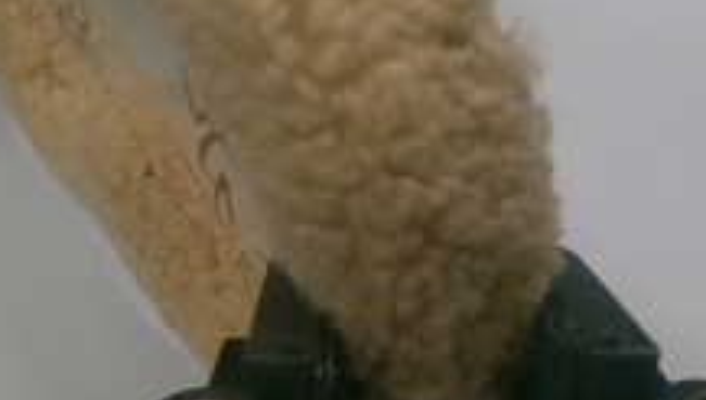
**Question:** how far apart the point at (229, 21) and the point at (466, 50)
Use inches. A rough figure will do.
**Answer:** 1 inch

**Question:** Please tell me the depth of the point at (92, 261) as seen from the camera. Use inches. A rough figure will do.
**Answer:** 9 inches

**Question:** Distance of the point at (320, 291) relative to the point at (600, 21) in inches? A rough figure will do.
**Answer:** 11 inches

**Question:** Distance of the point at (219, 304) from the lens in inches? A rough figure will do.
**Answer:** 5 inches

**Question:** At what distance from the camera does the point at (466, 50) appear in inches? A rough figure will do.
**Answer:** 3 inches

**Question:** The point at (509, 245) — depth in inches? A rough figure will do.
**Answer:** 3 inches

**Question:** i need the depth for the point at (600, 21)
Use inches. A rough figure will do.
**Answer:** 12 inches

